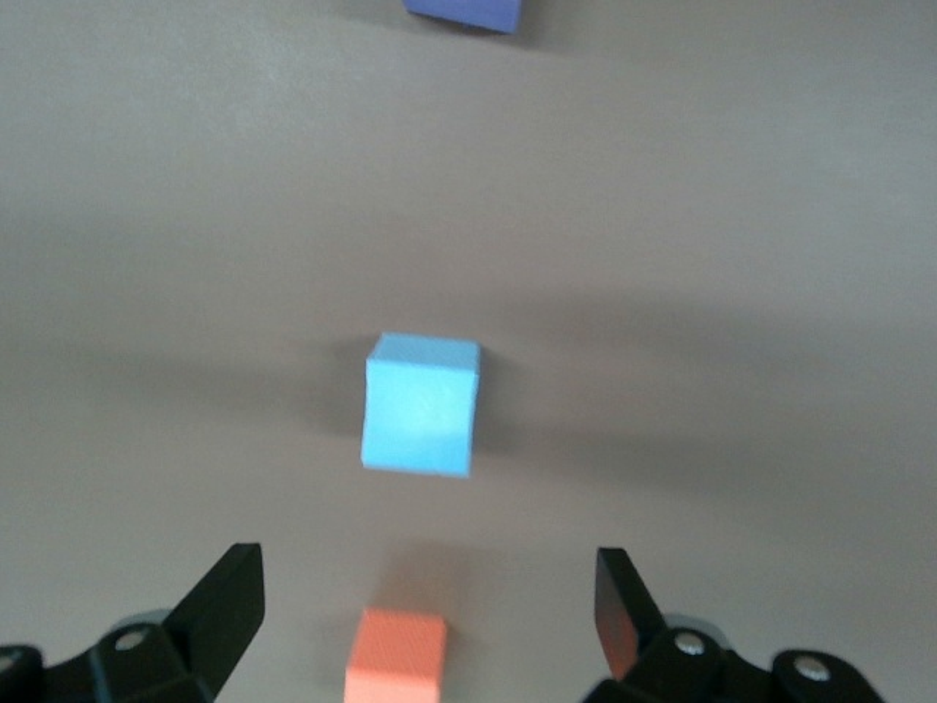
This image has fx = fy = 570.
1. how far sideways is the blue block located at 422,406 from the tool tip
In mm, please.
It's 15 millimetres to the left.
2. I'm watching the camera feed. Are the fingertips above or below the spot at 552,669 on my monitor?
The fingertips appear above the spot at 552,669 in the photo.
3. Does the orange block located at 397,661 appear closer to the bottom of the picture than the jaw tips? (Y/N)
Y.
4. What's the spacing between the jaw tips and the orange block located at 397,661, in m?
0.261 metres away.
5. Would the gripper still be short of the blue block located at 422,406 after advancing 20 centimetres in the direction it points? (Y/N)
N
